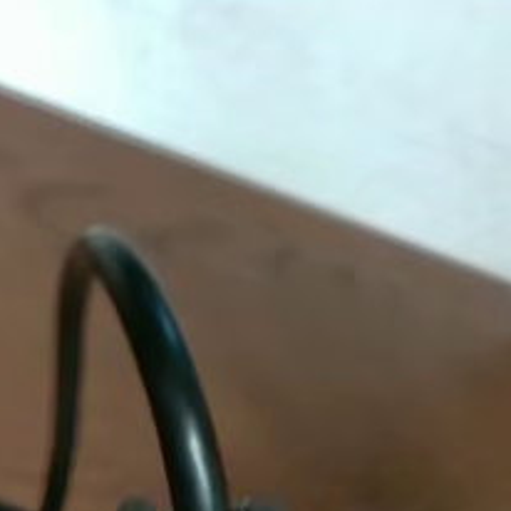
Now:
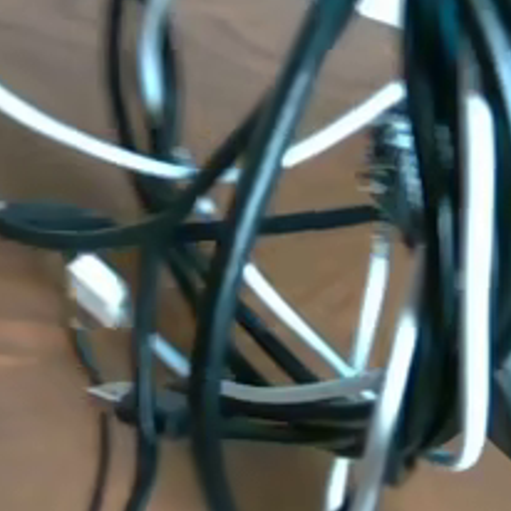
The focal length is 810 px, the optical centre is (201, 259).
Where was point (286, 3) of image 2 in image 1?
[440, 268]
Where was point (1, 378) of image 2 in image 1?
out of view
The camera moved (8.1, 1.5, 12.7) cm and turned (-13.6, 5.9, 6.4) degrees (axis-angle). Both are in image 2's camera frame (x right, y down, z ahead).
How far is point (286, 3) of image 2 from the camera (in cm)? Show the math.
Match in image 1: (440, 268)
Lens distortion: small
With the camera's turn undone = (440, 268) rotated by (13.6, -5.9, -6.4) degrees = (346, 52)
Disparity in x = 346 − 286 = 60 px
Pixels from centre = 346 − 201 = 145 px
Depth = (focal length × move right − pixels from centre × move ahead) / disparity = (810 × 8.1 − 145 × 12.7) / 60 = (6561 − 1841.5) / 60 = 4719.5 / 60 = 78.7 cm
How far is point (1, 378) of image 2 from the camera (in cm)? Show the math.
Match in image 1: out of view, so can't triangulate
Depth ≈ 40.7 cm
